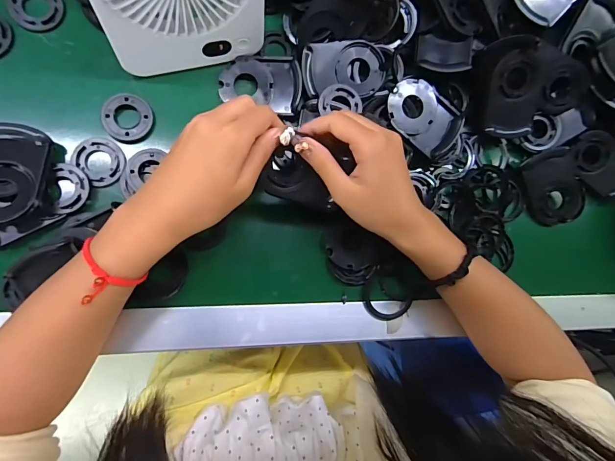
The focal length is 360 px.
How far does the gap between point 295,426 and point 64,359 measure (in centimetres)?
28.2

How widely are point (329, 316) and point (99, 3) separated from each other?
0.32 metres

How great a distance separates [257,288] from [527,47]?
0.36 meters

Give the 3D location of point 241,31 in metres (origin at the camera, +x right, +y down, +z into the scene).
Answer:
(-0.061, -0.184, 0.336)

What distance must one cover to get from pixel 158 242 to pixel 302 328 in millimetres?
165

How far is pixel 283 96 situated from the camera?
0.36 metres

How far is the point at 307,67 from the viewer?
35.8cm

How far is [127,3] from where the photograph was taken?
0.28m

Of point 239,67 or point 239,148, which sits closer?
point 239,148

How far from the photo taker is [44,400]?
263mm

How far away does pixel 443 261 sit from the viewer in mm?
309

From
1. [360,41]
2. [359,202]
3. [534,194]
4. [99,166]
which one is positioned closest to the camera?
[359,202]

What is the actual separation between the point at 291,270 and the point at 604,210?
1.288 ft

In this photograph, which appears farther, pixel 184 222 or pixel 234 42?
pixel 234 42

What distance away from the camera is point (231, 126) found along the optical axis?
0.849ft

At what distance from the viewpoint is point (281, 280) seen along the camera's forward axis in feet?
1.17

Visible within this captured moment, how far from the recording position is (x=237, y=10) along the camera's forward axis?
31.4 cm

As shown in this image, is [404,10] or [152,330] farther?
[404,10]

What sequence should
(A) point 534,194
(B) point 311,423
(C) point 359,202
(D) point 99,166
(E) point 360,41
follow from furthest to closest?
1. (B) point 311,423
2. (A) point 534,194
3. (E) point 360,41
4. (D) point 99,166
5. (C) point 359,202

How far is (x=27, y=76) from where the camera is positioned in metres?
0.33

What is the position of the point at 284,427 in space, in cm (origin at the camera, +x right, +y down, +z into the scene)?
(-2.7, 23.7, 43.8)

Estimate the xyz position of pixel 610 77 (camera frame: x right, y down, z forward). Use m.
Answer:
(0.317, -0.160, 0.381)

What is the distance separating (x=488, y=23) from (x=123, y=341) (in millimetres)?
465
